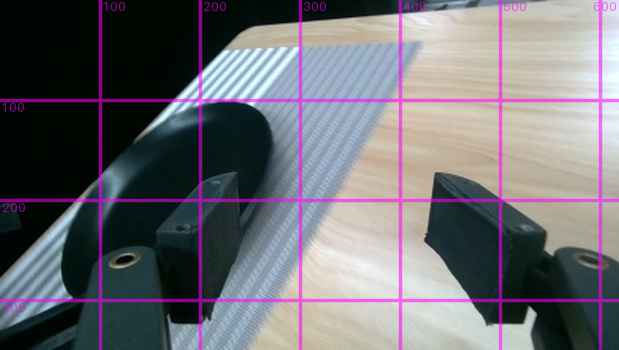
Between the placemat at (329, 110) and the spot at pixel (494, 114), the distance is 136 mm.
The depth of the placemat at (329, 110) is 298 mm.
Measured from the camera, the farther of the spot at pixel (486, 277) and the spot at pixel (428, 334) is the spot at pixel (428, 334).
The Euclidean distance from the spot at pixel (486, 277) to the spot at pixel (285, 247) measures 162 mm.
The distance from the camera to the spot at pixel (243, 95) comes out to 376 mm.
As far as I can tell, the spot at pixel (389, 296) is 177 mm from the camera.
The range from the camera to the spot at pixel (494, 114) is 225 mm.
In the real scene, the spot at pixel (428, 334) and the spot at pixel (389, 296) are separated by 27 mm, point to point.
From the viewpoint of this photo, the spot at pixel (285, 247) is 223 mm away.
